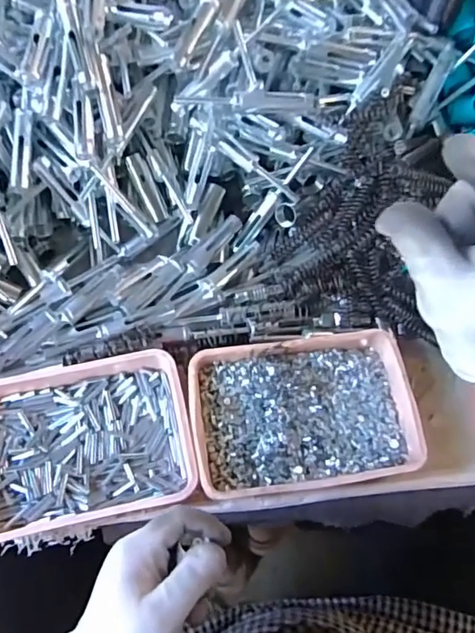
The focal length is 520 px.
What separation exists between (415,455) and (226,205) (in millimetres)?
323

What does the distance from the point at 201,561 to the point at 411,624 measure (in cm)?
34.1

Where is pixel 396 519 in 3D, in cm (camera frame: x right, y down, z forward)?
(15.4, 19.8, 49.1)

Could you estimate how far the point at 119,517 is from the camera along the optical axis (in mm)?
446

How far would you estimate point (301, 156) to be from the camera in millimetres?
533

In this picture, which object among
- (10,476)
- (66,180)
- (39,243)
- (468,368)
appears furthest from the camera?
(39,243)

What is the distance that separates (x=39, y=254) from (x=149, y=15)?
0.252 meters

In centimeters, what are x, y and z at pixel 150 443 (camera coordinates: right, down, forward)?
(-8.1, 11.9, 47.4)

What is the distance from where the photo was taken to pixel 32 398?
0.475 metres

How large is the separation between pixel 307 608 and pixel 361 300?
1.060 feet

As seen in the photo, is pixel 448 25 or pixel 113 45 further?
pixel 448 25

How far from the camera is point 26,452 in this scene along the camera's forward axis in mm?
460

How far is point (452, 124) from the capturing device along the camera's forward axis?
58.9 cm

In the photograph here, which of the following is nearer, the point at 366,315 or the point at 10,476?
the point at 10,476

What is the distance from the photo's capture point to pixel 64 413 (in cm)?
47.7

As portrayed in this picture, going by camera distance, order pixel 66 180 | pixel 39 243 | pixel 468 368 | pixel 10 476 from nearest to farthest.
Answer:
pixel 468 368
pixel 10 476
pixel 66 180
pixel 39 243

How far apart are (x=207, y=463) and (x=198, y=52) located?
391 millimetres

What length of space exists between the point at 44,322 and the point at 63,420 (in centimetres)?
10.1

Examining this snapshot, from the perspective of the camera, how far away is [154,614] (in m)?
0.298

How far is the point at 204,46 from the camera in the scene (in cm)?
51.9

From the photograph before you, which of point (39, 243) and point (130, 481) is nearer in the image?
point (130, 481)

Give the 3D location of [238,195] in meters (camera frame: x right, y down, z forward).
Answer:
(0.001, -0.128, 0.563)

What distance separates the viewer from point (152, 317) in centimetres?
50.1
